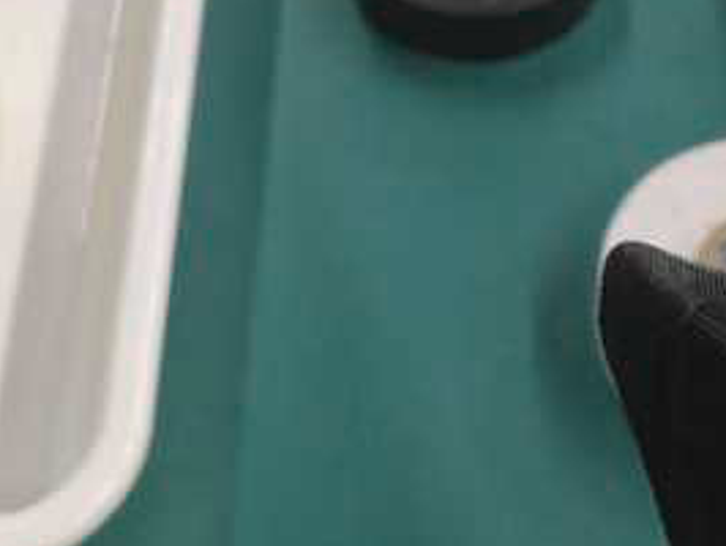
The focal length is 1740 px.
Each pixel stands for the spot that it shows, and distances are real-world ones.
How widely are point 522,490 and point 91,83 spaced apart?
0.149 meters

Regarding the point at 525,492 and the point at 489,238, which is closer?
the point at 525,492

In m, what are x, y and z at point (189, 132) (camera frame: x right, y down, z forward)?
(-0.042, -0.034, 0.424)

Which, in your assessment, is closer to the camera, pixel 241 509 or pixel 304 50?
pixel 241 509

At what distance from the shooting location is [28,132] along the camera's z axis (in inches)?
16.65

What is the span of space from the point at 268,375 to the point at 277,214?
4.3 cm

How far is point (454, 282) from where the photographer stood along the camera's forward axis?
1.320ft

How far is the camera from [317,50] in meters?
0.438

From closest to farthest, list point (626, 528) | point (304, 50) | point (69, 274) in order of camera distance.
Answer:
1. point (626, 528)
2. point (69, 274)
3. point (304, 50)

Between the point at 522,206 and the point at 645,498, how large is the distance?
0.078 metres

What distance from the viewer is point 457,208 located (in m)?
0.413

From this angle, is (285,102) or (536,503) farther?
(285,102)

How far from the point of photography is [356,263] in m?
0.405

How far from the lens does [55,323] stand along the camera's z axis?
0.395m

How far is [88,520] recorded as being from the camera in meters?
0.328

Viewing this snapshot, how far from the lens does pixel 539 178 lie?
41.8 centimetres

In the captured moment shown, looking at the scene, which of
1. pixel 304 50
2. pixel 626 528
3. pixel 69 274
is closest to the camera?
pixel 626 528

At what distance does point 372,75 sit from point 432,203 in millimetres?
41

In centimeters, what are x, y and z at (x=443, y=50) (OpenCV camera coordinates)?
(2.0, -5.5, 43.4)

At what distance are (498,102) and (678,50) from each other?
0.048 m

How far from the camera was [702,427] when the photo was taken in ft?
0.460

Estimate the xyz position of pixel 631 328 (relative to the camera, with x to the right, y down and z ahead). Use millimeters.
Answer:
(24, 5, 157)

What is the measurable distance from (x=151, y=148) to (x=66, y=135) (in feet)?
0.187
